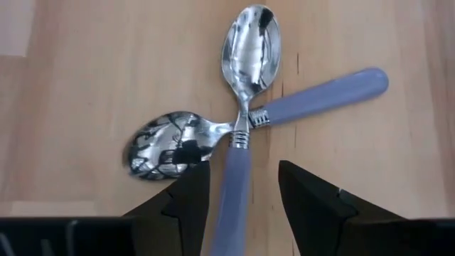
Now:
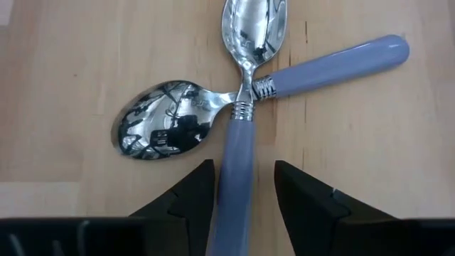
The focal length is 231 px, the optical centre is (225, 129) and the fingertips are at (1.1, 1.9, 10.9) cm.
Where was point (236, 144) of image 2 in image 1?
[233, 169]
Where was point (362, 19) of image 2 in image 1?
[348, 52]
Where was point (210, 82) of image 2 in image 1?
[210, 113]
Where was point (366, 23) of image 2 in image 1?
[352, 56]
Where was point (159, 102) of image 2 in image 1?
[166, 129]
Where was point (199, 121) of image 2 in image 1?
[200, 145]
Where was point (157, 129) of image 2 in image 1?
[163, 153]
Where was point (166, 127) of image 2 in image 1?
[171, 152]
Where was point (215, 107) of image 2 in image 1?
[214, 133]
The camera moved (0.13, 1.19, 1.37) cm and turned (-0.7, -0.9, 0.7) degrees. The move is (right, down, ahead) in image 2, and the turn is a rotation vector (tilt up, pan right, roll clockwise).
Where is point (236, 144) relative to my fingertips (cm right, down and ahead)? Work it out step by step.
In image 1: (233, 169)
Lens distortion: small
With the camera's turn undone = (233, 169) rotated by (0.7, 0.9, -0.7) degrees = (237, 166)
Parallax in y = 166 - 144 = 22 px
Pixels from centre = 166 - 129 = 37 px
Depth = (focal length * move down - pixels from centre * move ahead) / parallax = (231 * 1.19 - 37 * 1.37) / 22 = (274.89 - 50.69) / 22 = 224.2 / 22 = 10.2 cm
Right of the camera = (x - centre x) * depth / focal length = (236 - 225) * 10.2 / 231 = 0.5 cm
Down from the camera = (y - centre y) * depth / focal length = (144 - 129) * 10.2 / 231 = 0.7 cm
Offset = (right, down, depth) - fingertips = (0.5, 0.7, 10.2) - (1.1, 1.9, 10.9) = (-0.6, -1.2, -0.7) cm
Between the fingers? maybe
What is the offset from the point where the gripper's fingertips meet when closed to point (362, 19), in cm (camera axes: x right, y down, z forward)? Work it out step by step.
In image 1: (348, 52)
Lens distortion: small
With the camera's turn undone = (348, 52) rotated by (0.7, 0.9, -0.7) degrees = (352, 47)
Parallax in y = 47 - 19 = 28 px
Pixels from centre = 47 - 129 = -82 px
Depth = (focal length * move down - pixels from centre * move ahead) / parallax = (231 * 1.19 - (-82) * 1.37) / 28 = (274.89 - (-112.34)) / 28 = 387.23 / 28 = 13.8 cm
Right of the camera = (x - centre x) * depth / focal length = (362 - 225) * 13.8 / 231 = 8.2 cm
Down from the camera = (y - centre y) * depth / focal length = (19 - 129) * 13.8 / 231 = -6.6 cm
Offset = (right, down, depth) - fingertips = (8.2, -6.6, 13.8) - (1.1, 1.9, 10.9) = (7.1, -8.5, 2.9) cm
Between the fingers? no
